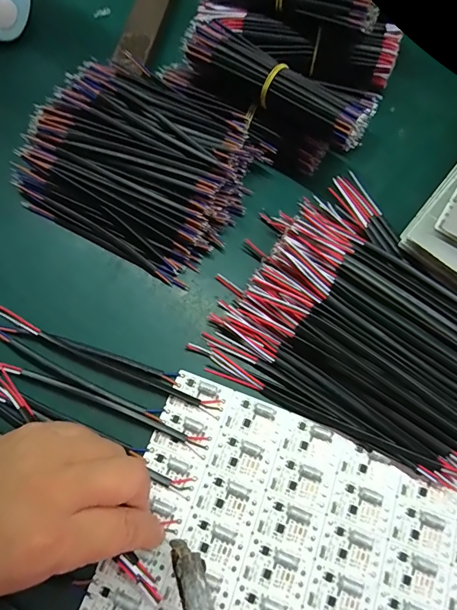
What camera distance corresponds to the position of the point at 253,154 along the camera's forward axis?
305mm

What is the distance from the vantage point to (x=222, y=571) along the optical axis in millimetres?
233

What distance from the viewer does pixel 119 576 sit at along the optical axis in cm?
22.9

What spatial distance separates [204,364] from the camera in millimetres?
272

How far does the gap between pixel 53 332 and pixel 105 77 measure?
203 mm

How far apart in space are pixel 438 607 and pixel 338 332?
0.173 metres

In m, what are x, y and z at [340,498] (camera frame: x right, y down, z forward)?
(0.072, 0.123, 0.249)

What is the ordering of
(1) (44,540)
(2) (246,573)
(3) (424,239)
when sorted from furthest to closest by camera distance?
(3) (424,239) > (2) (246,573) > (1) (44,540)

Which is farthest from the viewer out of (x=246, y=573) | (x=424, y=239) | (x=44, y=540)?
(x=424, y=239)

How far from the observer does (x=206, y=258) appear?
30.0 centimetres

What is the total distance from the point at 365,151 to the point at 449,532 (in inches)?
11.50

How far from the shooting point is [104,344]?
27.2cm

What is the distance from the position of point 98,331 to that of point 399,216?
0.251 m

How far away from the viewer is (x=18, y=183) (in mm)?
302

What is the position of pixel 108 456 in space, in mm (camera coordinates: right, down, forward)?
(-64, 81, 207)

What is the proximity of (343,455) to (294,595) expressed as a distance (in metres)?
0.086

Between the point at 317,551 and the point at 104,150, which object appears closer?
the point at 317,551

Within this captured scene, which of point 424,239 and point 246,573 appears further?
point 424,239

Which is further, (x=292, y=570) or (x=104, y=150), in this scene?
(x=104, y=150)

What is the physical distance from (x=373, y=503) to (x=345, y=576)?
4.5cm

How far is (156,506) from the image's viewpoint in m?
0.238

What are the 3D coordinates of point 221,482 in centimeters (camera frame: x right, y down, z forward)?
(-0.5, 11.3, 24.9)

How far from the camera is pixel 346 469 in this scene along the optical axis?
0.255 meters
